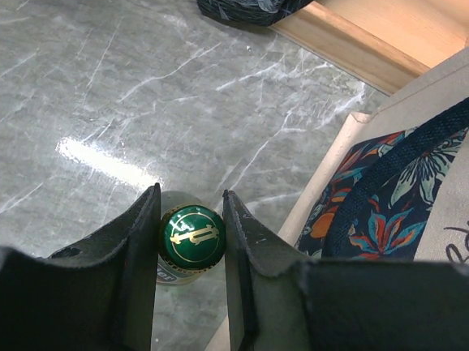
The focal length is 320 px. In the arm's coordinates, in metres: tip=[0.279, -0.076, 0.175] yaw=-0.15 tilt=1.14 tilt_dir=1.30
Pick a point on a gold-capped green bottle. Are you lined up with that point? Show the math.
Gold-capped green bottle: pixel (191, 237)
Where the gripper would land if lowered vertically: (159, 216)
Error right in the picture ≈ -0.005 m, ignoring height (the point only appears right of the landing spot because of the viewpoint)
Error up in the picture ≈ -0.019 m
Picture right, in the arm's axes = (cos(yaw), sin(yaw)) = (cos(-0.15), sin(-0.15)) = (0.989, -0.149)
Picture up, in the arm's axes = (-sin(yaw), cos(yaw)) = (0.149, 0.989)
Move = error right * picture right + error up * picture up = -0.005 * (0.989, -0.149) + (-0.019) * (0.149, 0.989) = (-0.008, -0.018) m
Goal = tip + move = (0.279, -0.076) + (-0.008, -0.018) = (0.271, -0.094) m
Distance to move = sqrt((-0.008)^2 + (-0.018)^2) = 0.01970 m
Lined up (within 0.02 m)? 0.01970 < 0.02, so yes
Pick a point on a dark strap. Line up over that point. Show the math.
Dark strap: pixel (421, 142)
Where the gripper would land if lowered vertically: (159, 216)
Error right in the picture ≈ 0.135 m
Error up in the picture ≈ 0.037 m
Picture right, in the arm's axes = (cos(yaw), sin(yaw)) = (cos(-0.15), sin(-0.15)) = (0.989, -0.149)
Picture up, in the arm's axes = (-sin(yaw), cos(yaw)) = (0.149, 0.989)
Move = error right * picture right + error up * picture up = 0.135 * (0.989, -0.149) + 0.037 * (0.149, 0.989) = (0.139, 0.016) m
Goal = tip + move = (0.279, -0.076) + (0.139, 0.016) = (0.418, -0.060) m
Distance to move = sqrt(0.139^2 + 0.016^2) = 0.140 m
Lined up before moving (within 0.02 m)? 0.140 >= 0.02, so no
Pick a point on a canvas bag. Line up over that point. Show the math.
Canvas bag: pixel (435, 92)
Where the gripper would land if lowered vertically: (159, 216)
Error right in the picture ≈ 0.193 m
Error up in the picture ≈ 0.091 m
Picture right, in the arm's axes = (cos(yaw), sin(yaw)) = (cos(-0.15), sin(-0.15)) = (0.989, -0.149)
Picture up, in the arm's axes = (-sin(yaw), cos(yaw)) = (0.149, 0.989)
Move = error right * picture right + error up * picture up = 0.193 * (0.989, -0.149) + 0.091 * (0.149, 0.989) = (0.204, 0.061) m
Goal = tip + move = (0.279, -0.076) + (0.204, 0.061) = (0.483, -0.015) m
Distance to move = sqrt(0.204^2 + 0.061^2) = 0.213 m
Lined up before moving (within 0.02 m)? 0.213 >= 0.02, so no
